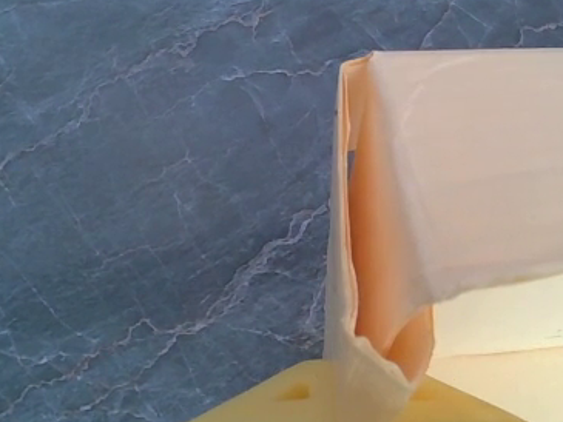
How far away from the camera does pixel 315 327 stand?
6.44 inches

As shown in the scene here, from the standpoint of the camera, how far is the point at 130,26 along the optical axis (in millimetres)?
193

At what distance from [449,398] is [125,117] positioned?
135 mm

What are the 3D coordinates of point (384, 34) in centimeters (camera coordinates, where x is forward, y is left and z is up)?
(19.4, -3.4, 5.8)

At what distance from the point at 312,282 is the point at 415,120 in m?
0.104

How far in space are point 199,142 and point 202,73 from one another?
0.024 metres

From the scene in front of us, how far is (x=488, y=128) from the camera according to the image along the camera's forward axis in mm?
67

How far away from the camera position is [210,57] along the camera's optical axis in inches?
7.48

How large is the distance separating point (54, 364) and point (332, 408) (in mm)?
105

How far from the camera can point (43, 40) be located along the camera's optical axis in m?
0.190

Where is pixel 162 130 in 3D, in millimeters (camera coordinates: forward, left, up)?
(182, 34, 24)

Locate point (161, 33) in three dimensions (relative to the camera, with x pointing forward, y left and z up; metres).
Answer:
(0.192, 0.037, 0.056)

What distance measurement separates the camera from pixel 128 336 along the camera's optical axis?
163 mm

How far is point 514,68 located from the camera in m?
0.072

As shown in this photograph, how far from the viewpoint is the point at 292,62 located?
190 millimetres

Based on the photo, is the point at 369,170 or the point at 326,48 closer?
the point at 369,170

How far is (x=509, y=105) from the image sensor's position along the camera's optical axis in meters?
0.069

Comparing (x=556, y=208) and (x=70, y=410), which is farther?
(x=70, y=410)

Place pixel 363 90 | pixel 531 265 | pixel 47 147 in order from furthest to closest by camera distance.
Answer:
pixel 47 147
pixel 363 90
pixel 531 265

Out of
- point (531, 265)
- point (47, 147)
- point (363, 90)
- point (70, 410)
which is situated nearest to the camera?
point (531, 265)

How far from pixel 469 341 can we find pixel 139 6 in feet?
0.466

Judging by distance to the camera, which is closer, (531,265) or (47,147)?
(531,265)

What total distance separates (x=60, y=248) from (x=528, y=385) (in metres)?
0.126
